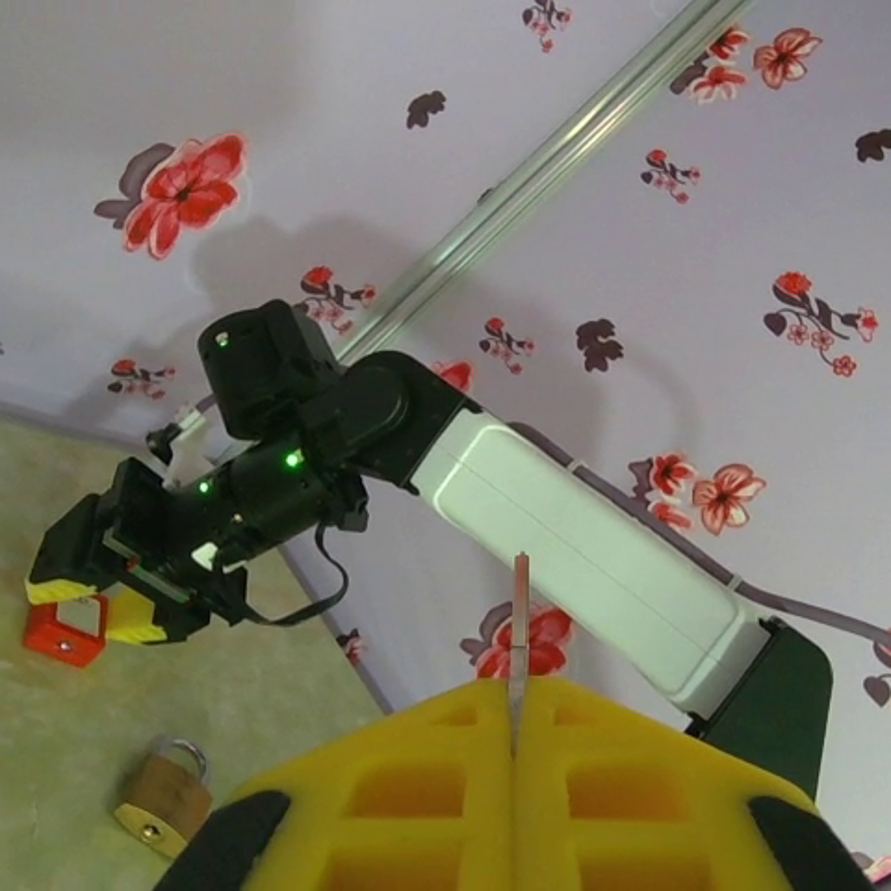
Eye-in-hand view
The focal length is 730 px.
> How much should the hand move up or down, in its own frame, to line up with the brass padlock at (166, 806), in cm? Answer in JSON. Positive means down.
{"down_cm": 28.9}
> Could you estimate how far the red padlock at (67, 630) is from the camera, in cm? Answer in JSON.
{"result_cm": 42.1}
> You're trying to reach the red padlock at (67, 630). Move left or right? Answer in JSON.
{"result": "left"}
> In the left-right direction, how far is the brass padlock at (166, 806) from the fingers, in cm? Answer in JSON. Count right as positive.
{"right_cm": -18.9}
> Determine if the end effector, advanced 40 centimeters along its pointing direction, would still be short of the brass padlock at (166, 806). Answer in JSON.
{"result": false}
